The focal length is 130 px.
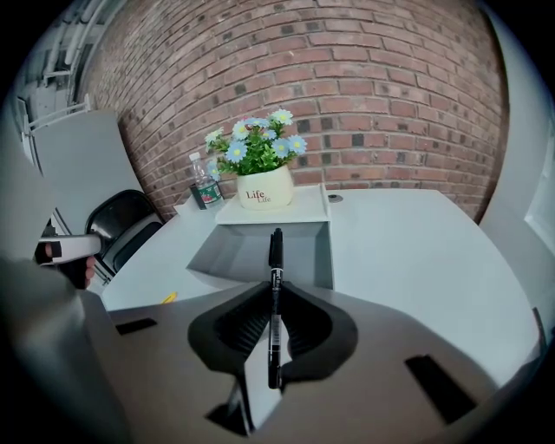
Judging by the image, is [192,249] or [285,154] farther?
[192,249]

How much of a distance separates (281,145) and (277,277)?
0.21 metres

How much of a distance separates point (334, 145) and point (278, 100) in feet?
0.78

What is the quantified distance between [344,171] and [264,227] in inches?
14.41

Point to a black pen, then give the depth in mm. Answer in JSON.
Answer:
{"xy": [275, 247], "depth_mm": 140}

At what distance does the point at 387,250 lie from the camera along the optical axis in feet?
0.69

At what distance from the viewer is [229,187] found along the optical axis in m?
0.56

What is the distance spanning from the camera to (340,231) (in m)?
0.28

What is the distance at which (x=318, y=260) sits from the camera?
22.0 cm

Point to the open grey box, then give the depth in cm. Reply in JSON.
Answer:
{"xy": [227, 253], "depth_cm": 27.8}

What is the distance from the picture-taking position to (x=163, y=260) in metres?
0.31

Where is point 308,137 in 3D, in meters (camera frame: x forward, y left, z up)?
(0.393, -0.100, 0.274)

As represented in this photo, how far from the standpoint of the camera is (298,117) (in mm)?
360

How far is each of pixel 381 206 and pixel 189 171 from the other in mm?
795

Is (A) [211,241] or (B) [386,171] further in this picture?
(B) [386,171]

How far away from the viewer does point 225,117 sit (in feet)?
1.28

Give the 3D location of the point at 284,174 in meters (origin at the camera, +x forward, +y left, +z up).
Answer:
(0.251, -0.011, 0.087)

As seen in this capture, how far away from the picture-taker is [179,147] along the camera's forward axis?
47.9 centimetres

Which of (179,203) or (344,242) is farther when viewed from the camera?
(179,203)
